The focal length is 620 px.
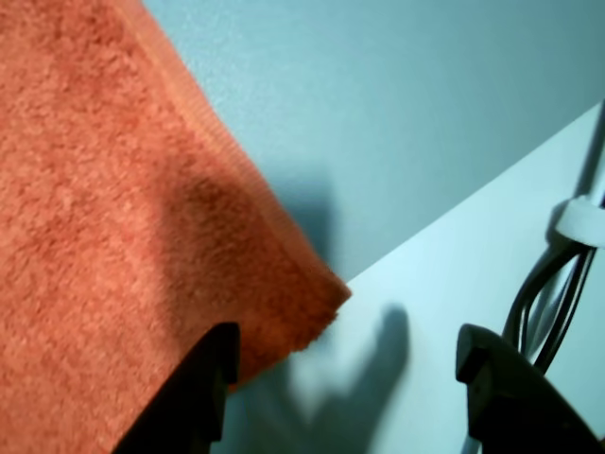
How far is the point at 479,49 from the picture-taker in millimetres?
160

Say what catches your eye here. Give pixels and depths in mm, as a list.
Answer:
- white tabletop (416, 311): 176 mm

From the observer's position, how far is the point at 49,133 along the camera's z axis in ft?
0.448

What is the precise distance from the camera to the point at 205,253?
5.97 inches

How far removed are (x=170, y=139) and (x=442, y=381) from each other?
0.106 m

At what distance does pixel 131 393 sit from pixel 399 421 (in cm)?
8.0

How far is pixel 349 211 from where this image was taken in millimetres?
164

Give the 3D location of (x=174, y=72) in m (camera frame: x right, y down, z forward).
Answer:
(-0.034, -0.035, 0.141)

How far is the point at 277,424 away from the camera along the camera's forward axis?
0.176m

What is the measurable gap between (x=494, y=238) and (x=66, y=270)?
115mm

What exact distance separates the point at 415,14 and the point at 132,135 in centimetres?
7.6

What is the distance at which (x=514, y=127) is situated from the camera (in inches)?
6.60

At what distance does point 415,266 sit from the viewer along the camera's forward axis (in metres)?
0.173

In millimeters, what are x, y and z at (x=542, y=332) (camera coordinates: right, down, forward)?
(68, 33, 189)

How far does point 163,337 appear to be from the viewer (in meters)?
0.152
